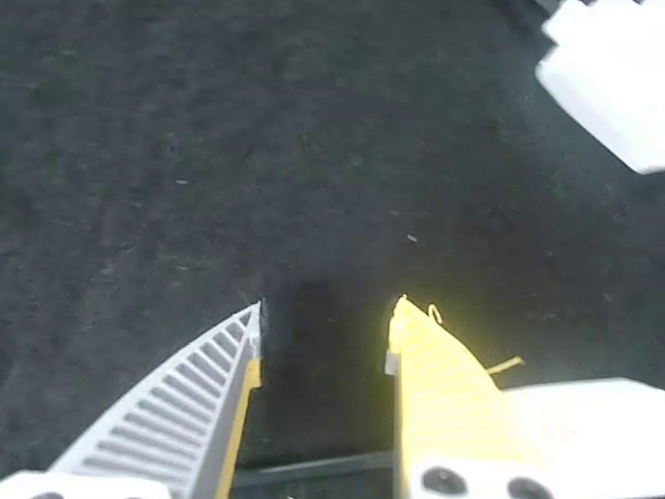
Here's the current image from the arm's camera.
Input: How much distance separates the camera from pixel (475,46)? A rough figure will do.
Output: 0.15 m
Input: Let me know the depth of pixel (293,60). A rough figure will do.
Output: 0.14 m
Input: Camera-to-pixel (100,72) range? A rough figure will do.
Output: 0.13 m
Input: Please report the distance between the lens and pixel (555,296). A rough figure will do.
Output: 0.16 m
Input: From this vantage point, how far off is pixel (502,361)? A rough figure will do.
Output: 0.15 m
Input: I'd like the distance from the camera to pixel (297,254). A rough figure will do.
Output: 0.14 m
